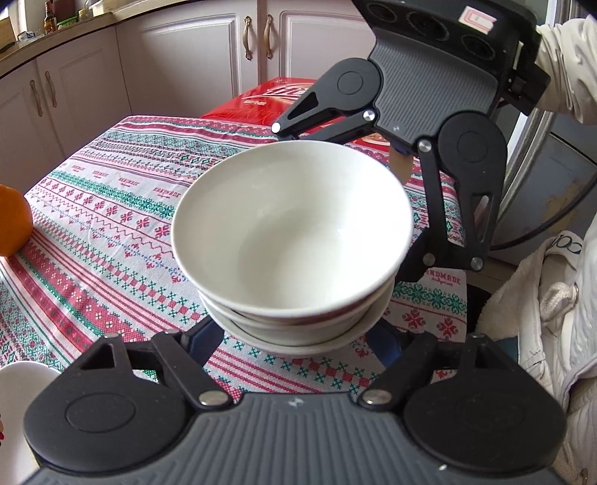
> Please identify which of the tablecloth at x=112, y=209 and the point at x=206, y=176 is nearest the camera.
The point at x=206, y=176
